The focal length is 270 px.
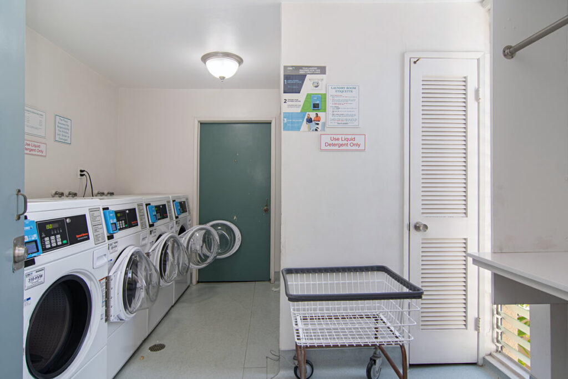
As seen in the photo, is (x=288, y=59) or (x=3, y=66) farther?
(x=288, y=59)

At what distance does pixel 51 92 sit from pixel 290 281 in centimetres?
258

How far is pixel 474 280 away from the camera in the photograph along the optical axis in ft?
5.91

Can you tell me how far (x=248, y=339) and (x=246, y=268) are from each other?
1319mm

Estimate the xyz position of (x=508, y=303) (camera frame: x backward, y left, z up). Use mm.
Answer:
(-1046, -874, -442)

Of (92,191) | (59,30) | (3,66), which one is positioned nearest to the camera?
(3,66)

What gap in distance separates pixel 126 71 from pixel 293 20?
2098mm

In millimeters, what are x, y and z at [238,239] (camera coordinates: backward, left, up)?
(-3400, 571, -638)

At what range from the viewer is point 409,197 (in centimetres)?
179

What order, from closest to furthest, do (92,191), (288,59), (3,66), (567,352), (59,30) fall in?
1. (3,66)
2. (567,352)
3. (288,59)
4. (59,30)
5. (92,191)

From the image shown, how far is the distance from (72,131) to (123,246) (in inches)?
64.0

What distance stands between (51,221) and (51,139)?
161 centimetres

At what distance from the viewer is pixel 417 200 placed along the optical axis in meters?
1.79

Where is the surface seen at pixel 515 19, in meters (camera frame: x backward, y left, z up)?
(-1.11, -0.95, 0.70)

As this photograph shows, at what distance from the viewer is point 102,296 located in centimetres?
148

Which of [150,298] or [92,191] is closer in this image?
[150,298]

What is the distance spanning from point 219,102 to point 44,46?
65.9 inches

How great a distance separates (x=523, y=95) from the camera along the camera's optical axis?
1.11m

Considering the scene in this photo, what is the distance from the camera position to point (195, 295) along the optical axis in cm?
308

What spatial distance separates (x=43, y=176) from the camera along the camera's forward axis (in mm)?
2271

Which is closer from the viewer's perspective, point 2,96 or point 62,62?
point 2,96

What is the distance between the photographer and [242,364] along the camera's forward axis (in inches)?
74.0

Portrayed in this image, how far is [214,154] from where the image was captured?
11.4 ft
